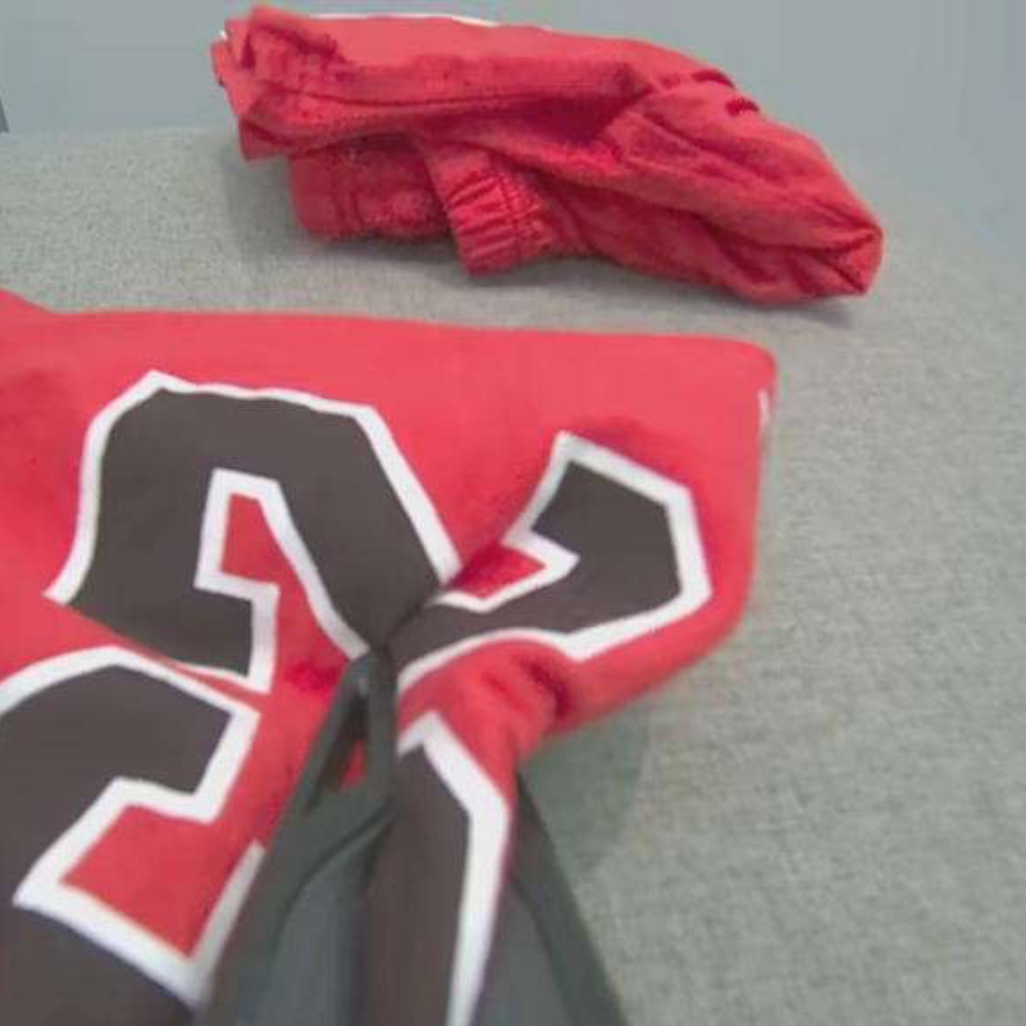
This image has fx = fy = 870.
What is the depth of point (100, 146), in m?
0.287
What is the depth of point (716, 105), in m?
0.192
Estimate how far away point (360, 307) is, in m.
0.212
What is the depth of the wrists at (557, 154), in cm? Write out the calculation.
Real size ≈ 14.4 cm
Endpoints: (235, 121), (846, 185)
Size in pixels = √((846 - 235)² + (185 - 121)²) = 614 px
Distance from the camera = focal length × real size / size in pixels = 870 × 14.4 / 614 = 20.4 cm
